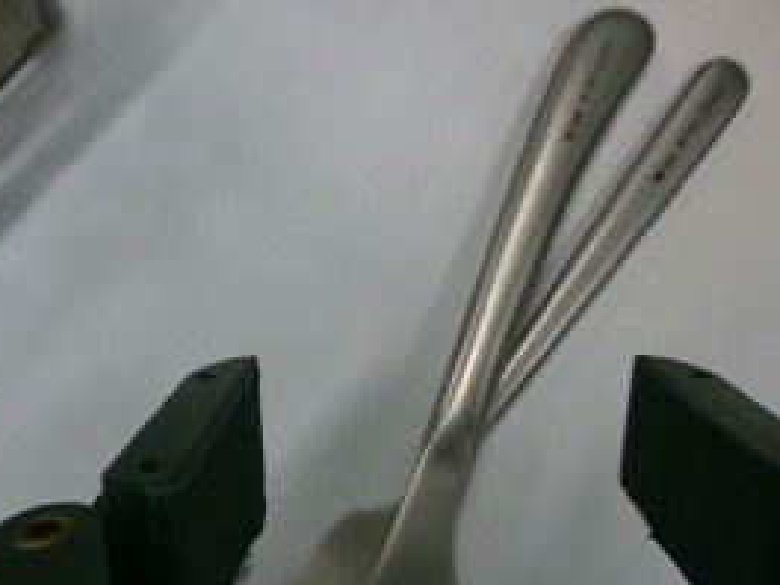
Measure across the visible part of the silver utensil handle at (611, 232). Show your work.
True span ≈ 9.6 cm
Edges: (497, 385), (736, 65)
Apparent span = √((736 − 497)² + (385 − 65)²) = 399 px
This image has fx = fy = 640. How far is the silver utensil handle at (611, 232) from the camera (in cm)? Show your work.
Distance = focal length × true span ÷ apparent span = 640 × 9.6 ÷ 399 = 15.4 cm
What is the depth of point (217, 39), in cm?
14.9
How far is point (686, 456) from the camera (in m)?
0.08
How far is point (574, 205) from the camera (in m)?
0.15
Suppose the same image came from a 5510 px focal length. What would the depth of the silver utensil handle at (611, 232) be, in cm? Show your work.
Distance = focal length × true span ÷ apparent span = 5510 × 9.6 ÷ 399 = 132.6 cm
